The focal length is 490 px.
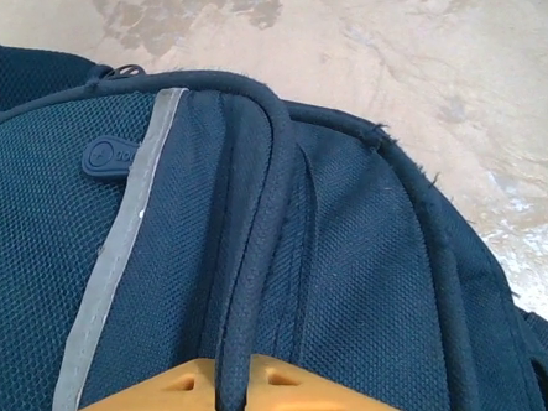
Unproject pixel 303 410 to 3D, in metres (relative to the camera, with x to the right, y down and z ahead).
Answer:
(0.004, 0.030, 0.072)

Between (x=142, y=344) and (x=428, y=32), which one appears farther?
(x=428, y=32)

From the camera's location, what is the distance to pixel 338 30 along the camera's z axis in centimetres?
35.1

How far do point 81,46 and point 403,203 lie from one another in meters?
0.32

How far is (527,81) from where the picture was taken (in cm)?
30.7

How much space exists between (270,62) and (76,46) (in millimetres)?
162

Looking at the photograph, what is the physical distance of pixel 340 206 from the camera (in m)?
0.14

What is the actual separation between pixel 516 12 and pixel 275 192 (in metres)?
0.32

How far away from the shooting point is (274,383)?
82 mm

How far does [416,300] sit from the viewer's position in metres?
0.12

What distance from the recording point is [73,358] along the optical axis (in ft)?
0.37

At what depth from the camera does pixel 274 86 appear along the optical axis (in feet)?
1.07

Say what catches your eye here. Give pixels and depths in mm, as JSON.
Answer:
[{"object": "backpack", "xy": [353, 281], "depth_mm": 125}]

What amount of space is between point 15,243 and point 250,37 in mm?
268

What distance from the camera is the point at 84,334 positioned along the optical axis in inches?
4.56

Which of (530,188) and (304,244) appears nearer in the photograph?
(304,244)

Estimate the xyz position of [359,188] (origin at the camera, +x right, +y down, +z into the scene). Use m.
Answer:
(0.025, -0.005, 0.147)

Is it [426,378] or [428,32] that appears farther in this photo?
[428,32]
